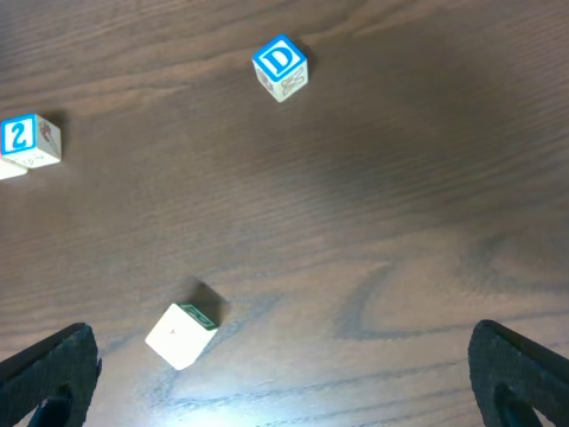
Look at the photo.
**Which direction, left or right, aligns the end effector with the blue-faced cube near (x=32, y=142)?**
left

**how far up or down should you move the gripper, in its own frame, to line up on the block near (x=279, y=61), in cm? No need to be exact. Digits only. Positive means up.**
6

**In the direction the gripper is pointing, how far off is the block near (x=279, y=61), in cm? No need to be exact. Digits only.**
22

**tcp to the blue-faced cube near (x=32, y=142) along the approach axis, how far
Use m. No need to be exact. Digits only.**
0.21

